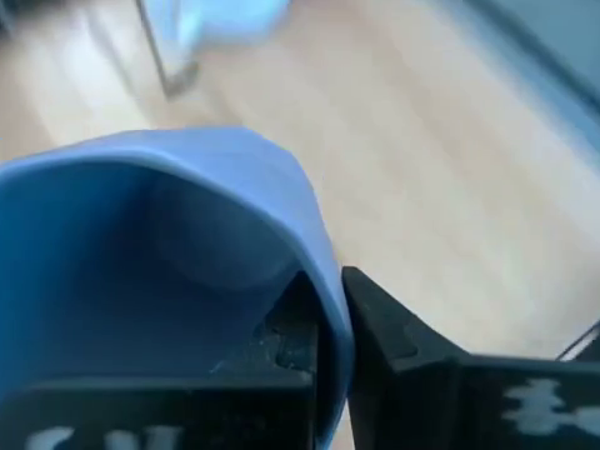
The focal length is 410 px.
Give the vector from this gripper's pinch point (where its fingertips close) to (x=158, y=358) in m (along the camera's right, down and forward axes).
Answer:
(-0.050, 0.024, 0.018)

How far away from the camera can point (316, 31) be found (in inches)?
12.61

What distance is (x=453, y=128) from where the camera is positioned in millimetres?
302

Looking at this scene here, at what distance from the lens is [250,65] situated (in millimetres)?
303

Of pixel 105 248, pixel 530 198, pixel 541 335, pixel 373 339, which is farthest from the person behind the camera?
pixel 530 198

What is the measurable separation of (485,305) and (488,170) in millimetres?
97

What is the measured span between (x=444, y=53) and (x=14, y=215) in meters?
0.324

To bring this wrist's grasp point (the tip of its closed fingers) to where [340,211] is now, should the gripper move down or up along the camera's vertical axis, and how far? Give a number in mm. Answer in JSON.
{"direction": "up", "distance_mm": 27}

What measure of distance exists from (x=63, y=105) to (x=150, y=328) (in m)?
0.412

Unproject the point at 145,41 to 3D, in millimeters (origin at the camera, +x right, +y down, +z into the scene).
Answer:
(-187, -222, 482)

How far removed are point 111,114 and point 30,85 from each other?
0.337 feet

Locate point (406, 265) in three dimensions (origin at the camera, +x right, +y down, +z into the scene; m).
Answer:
(0.067, 0.026, 0.262)

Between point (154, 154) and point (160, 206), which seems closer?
point (154, 154)

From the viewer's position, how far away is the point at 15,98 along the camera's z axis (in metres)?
0.439

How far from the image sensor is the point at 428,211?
0.908 feet

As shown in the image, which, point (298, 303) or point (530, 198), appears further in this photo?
point (530, 198)

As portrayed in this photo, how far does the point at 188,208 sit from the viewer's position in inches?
6.08

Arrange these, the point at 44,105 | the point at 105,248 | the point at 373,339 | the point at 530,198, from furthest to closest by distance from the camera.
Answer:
1. the point at 44,105
2. the point at 530,198
3. the point at 105,248
4. the point at 373,339

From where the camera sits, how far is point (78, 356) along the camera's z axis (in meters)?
0.113

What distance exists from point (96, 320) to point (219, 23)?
0.752 ft

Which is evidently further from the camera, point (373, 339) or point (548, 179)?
point (548, 179)

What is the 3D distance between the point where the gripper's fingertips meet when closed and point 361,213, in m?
0.168

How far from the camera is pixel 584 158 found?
0.996 feet

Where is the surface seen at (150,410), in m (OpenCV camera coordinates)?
(-0.013, 0.017, 0.035)

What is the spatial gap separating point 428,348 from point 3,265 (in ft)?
0.326

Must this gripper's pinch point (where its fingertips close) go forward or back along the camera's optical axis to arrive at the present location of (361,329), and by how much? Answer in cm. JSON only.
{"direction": "back", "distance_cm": 3.3}

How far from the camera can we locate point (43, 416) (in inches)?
1.39
